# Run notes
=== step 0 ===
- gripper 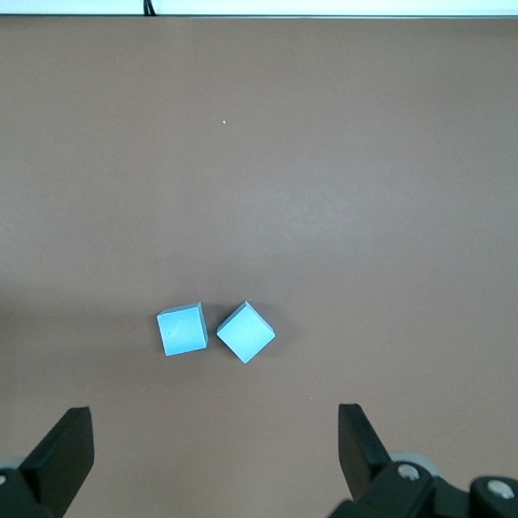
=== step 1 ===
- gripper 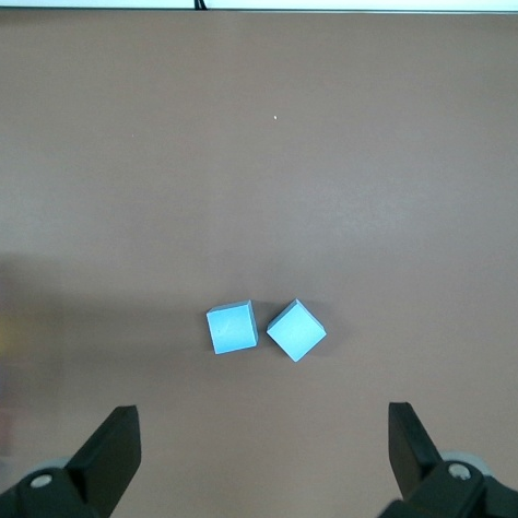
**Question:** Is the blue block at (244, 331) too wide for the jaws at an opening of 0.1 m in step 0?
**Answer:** no

